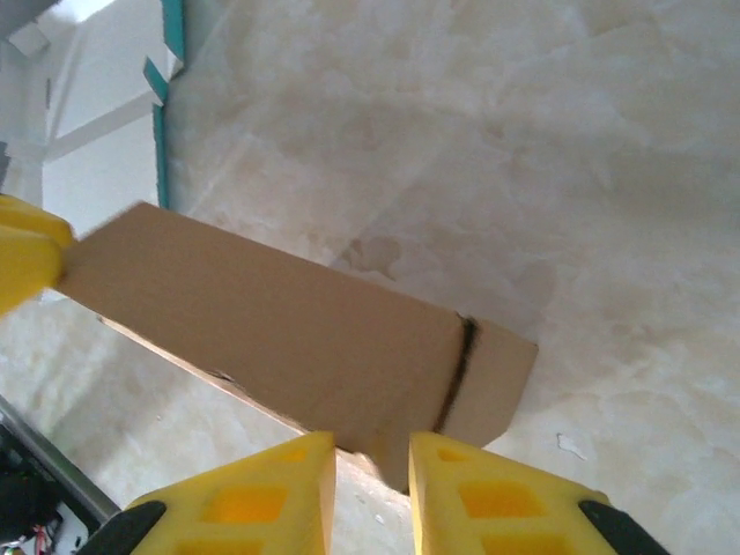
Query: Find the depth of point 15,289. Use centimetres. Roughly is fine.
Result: around 14 cm
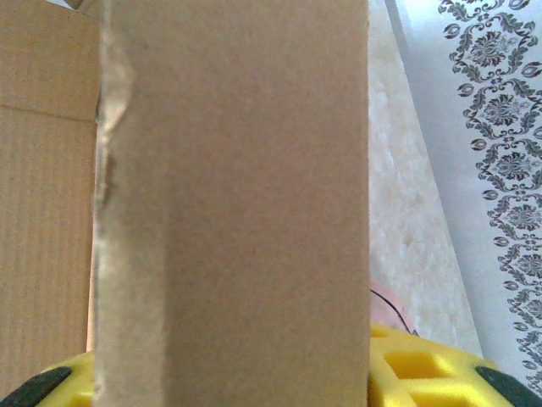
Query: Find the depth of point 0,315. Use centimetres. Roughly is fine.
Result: around 15 cm
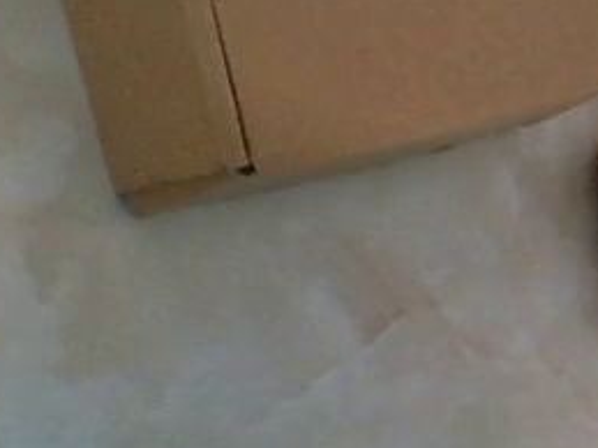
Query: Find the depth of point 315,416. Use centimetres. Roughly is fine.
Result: around 25 cm
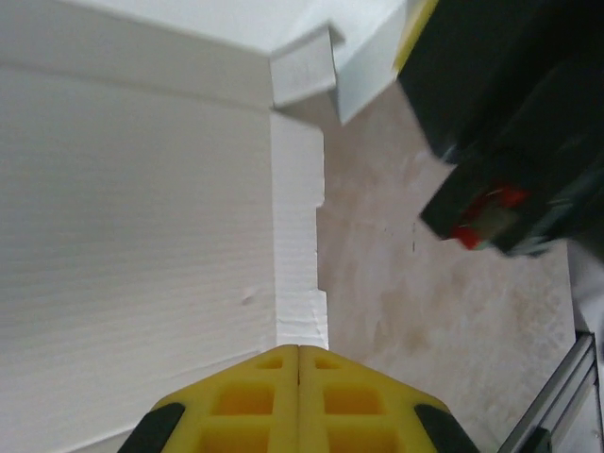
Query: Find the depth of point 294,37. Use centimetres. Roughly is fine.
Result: around 18 cm
